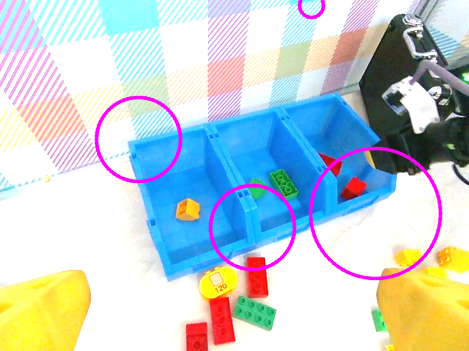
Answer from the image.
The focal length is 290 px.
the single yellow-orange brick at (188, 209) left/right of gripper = left
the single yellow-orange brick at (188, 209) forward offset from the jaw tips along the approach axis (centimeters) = 38.6
